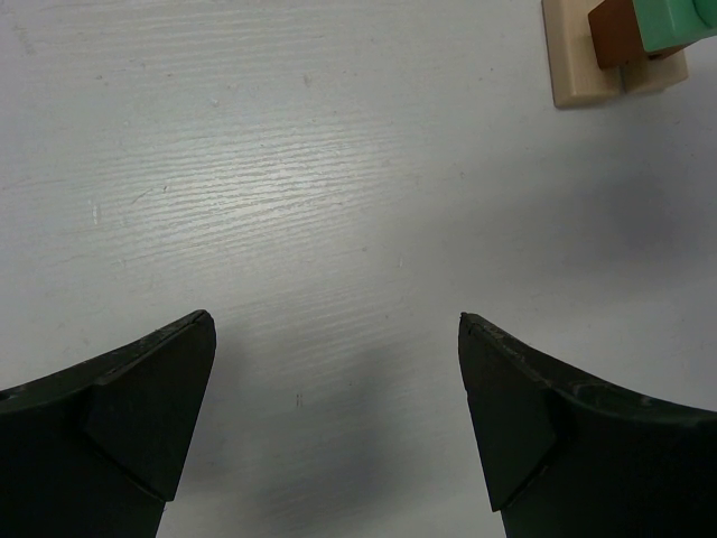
[INFO] L/R of the small pale tan block near (648, 75) w.r.t. gripper: Right.
[INFO] forward gripper travel left to the small pale tan block near (648, 75): 15 centimeters.
